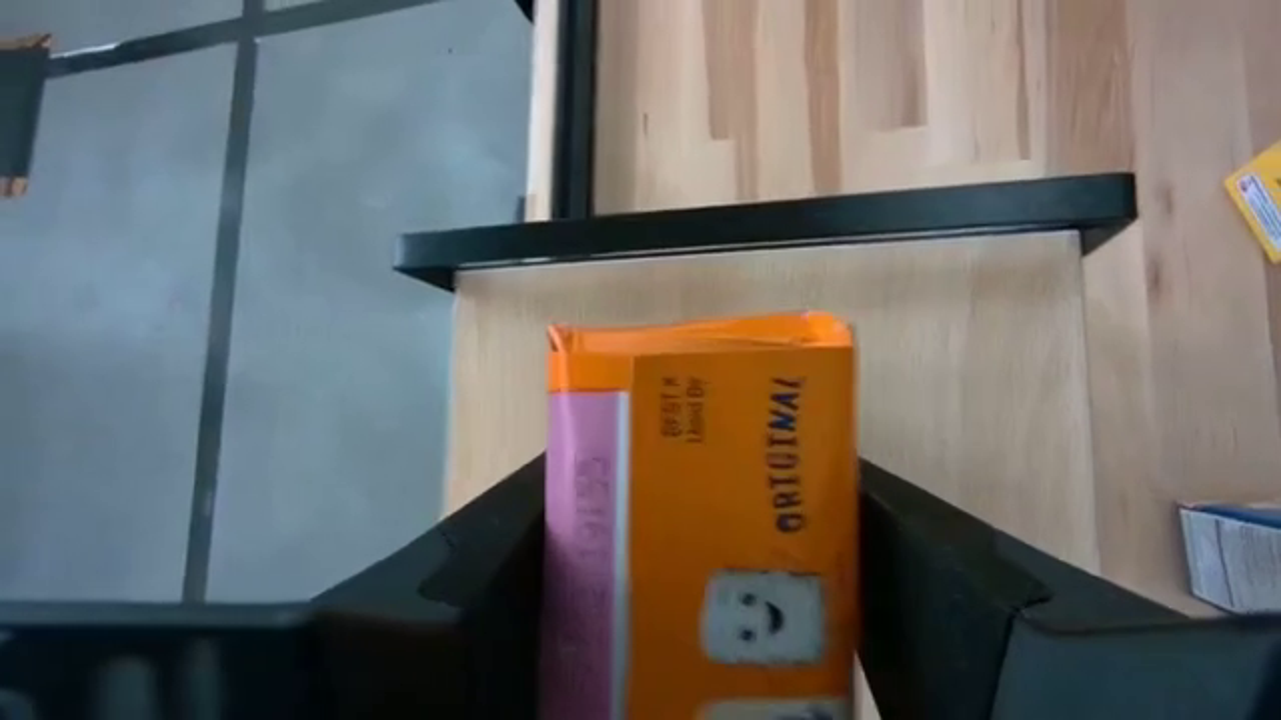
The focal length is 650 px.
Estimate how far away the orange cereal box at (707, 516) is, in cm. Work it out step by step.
Physical size ≈ 3.8 cm
Endpoints: (545, 516), (857, 516)
Size in pixels = 857 − 545 = 312 px
Distance from the camera = focal length × physical size / size in pixels = 650 × 3.8 / 312 = 7.9 cm
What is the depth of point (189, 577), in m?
1.553
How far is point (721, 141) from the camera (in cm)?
36.6
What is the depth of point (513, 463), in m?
0.214
